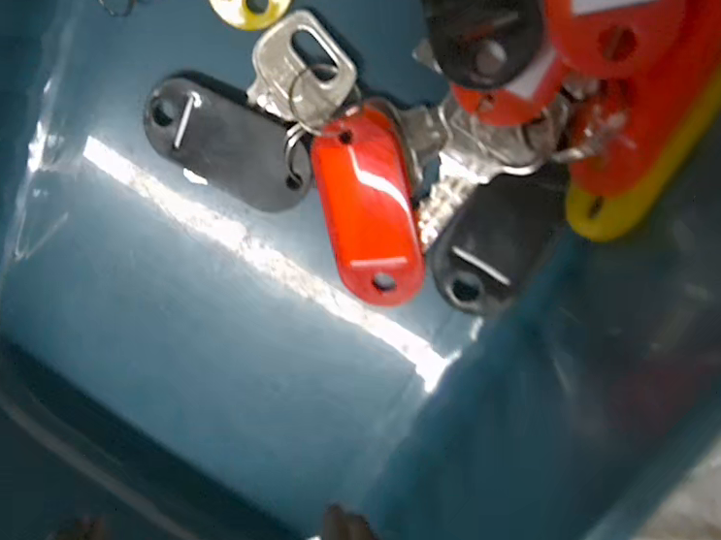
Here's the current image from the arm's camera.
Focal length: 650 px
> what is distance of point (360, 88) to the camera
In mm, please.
about 160 millimeters
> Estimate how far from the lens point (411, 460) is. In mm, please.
about 191 millimeters
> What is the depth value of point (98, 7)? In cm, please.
about 15.8 centimeters
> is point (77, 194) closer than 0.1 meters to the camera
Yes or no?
no
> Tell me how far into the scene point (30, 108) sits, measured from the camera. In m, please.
about 0.166 meters
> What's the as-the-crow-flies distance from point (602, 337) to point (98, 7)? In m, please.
about 0.138 meters
